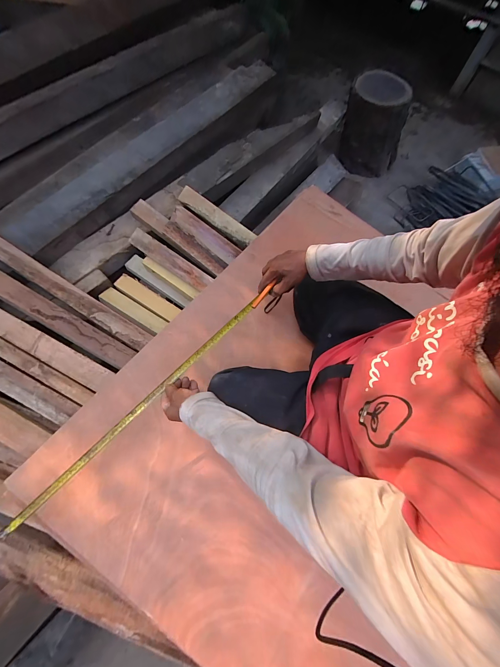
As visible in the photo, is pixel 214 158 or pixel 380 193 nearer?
pixel 214 158

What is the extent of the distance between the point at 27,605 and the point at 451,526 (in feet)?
3.566

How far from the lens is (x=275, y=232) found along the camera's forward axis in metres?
0.924

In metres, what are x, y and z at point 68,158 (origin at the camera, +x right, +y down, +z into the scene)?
(-0.694, -0.670, 1.057)

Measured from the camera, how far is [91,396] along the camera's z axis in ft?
2.256

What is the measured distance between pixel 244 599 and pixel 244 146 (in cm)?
138.3

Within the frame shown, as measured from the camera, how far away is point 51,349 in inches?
28.20

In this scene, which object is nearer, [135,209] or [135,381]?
[135,381]

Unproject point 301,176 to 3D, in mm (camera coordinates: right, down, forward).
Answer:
(233, -713, 1254)

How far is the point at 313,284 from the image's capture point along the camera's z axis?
654 mm

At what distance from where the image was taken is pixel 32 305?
0.725 m

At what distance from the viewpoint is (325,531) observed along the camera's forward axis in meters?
0.269

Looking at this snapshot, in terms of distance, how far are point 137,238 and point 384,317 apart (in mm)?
751

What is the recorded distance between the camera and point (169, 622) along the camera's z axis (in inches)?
21.29

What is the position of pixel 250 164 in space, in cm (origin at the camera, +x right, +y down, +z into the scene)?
(0.1, -68.3, 111.6)

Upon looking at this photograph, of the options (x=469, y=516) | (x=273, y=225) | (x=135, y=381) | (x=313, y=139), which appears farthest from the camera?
(x=313, y=139)

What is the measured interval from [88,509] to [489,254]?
79.1cm

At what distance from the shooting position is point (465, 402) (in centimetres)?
20.8

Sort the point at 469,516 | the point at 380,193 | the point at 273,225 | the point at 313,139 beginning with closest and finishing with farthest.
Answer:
the point at 469,516 → the point at 273,225 → the point at 313,139 → the point at 380,193

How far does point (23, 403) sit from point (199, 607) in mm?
596

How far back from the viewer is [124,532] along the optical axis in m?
0.575

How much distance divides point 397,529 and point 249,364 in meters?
0.567

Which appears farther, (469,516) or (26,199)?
(26,199)
